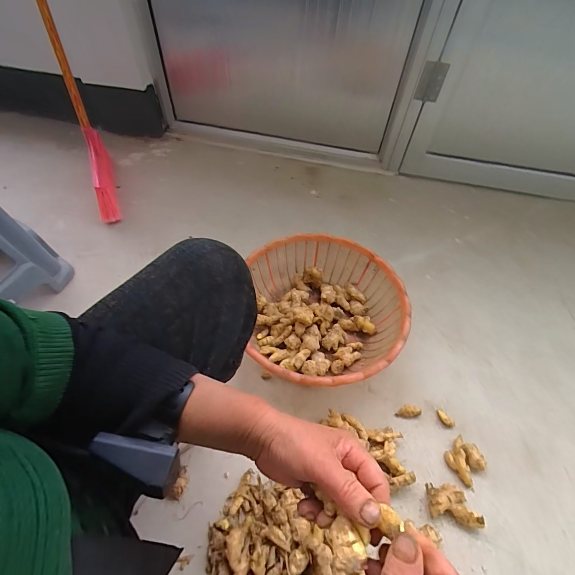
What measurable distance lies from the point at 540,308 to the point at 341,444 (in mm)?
798

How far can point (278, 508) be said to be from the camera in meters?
0.515

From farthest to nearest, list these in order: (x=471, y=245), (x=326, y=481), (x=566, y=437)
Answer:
1. (x=471, y=245)
2. (x=566, y=437)
3. (x=326, y=481)

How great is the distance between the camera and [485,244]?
3.062 ft

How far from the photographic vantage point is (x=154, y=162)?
1105 millimetres

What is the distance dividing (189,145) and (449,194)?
90.6 cm

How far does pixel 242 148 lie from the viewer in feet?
3.723

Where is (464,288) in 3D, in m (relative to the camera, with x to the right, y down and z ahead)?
(0.459, 0.003, 0.838)

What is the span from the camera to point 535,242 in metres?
0.946

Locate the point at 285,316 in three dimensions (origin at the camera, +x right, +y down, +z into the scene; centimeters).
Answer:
(-0.4, 6.3, 71.2)

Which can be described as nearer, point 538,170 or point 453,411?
point 453,411

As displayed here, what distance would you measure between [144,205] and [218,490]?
2.683 ft

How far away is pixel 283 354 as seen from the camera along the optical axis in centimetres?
67.1

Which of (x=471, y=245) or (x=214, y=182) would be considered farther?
(x=214, y=182)

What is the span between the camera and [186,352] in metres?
0.342

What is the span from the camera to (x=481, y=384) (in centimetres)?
68.2

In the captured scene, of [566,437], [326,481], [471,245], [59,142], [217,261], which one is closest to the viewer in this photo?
[326,481]

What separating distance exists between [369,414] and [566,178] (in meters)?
1.006

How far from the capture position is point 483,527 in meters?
0.516

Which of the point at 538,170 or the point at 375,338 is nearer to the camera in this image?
the point at 375,338

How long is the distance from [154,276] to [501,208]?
1.105 metres

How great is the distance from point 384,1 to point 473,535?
117.8 cm

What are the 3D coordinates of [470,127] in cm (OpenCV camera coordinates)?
(55.1, -48.4, 97.4)
